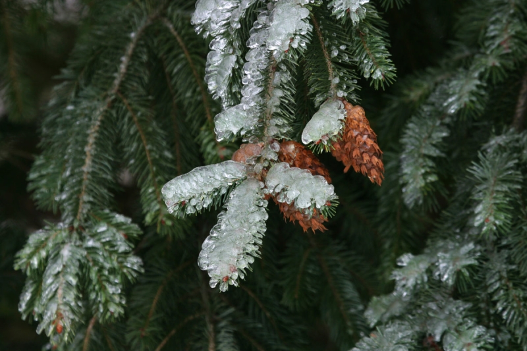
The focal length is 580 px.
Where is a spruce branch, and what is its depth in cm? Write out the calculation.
Pixel: (103, 112)
Edges: (75, 216), (156, 13)
Size in pixels = sqrt((156 - 75)^2 + (216 - 13)^2) = 219 px
Real size ≈ 15.6 cm
Depth = focal length * real size / size in pixels = 580 * 15.6 / 219 = 41.3 cm
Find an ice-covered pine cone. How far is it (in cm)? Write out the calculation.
Pixel: (313, 166)
Edges: (296, 141), (306, 230)
Size in pixels = sqrt((306 - 296)^2 + (230 - 141)^2) = 90 px
Real size ≈ 4.7 cm
Depth = focal length * real size / size in pixels = 580 * 4.7 / 90 = 30.3 cm
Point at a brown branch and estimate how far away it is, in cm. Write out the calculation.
Pixel: (148, 157)
Edges: (118, 91), (159, 229)
Size in pixels = sqrt((159 - 118)^2 + (229 - 91)^2) = 144 px
Real size ≈ 9.8 cm
Depth = focal length * real size / size in pixels = 580 * 9.8 / 144 = 39.5 cm
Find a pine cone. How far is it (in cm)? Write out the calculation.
Pixel: (359, 145)
Edges: (344, 101), (372, 182)
Size in pixels = sqrt((372 - 344)^2 + (182 - 101)^2) = 86 px
Real size ≈ 4.3 cm
Depth = focal length * real size / size in pixels = 580 * 4.3 / 86 = 29.0 cm
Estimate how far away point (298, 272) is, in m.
0.476
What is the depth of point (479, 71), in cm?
40.7
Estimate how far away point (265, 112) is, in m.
0.304
